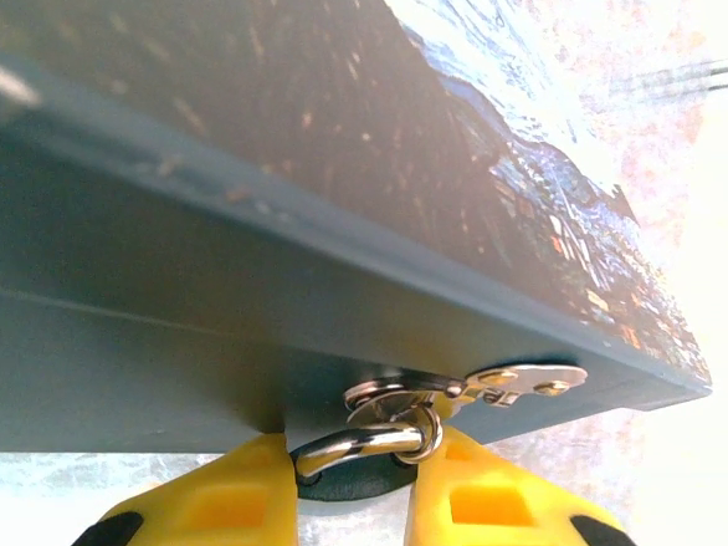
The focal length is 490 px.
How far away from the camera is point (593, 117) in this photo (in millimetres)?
368

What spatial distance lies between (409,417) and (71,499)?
0.384ft

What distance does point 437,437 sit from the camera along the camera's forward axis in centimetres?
7.5

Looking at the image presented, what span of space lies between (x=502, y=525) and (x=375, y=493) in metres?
0.02

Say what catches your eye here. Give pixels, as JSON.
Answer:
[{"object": "hasp", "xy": [477, 384]}]

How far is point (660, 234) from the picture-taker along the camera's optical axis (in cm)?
50.4

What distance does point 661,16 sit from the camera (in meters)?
0.46

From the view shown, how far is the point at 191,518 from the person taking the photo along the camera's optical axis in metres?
0.06

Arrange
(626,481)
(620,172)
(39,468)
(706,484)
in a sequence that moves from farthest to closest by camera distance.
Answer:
1. (706,484)
2. (626,481)
3. (620,172)
4. (39,468)

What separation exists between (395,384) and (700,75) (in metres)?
0.67

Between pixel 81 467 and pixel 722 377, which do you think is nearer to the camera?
pixel 81 467

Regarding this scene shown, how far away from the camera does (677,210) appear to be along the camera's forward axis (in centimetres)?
54.1

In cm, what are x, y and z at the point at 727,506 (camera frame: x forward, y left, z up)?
(53.1, -39.0, -25.1)

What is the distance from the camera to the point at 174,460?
0.16 metres

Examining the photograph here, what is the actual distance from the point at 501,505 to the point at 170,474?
12.7 cm

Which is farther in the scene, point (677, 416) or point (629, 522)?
point (677, 416)

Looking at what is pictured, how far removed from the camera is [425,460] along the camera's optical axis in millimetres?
79

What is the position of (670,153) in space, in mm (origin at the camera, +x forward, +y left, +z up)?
(508, -312, 122)
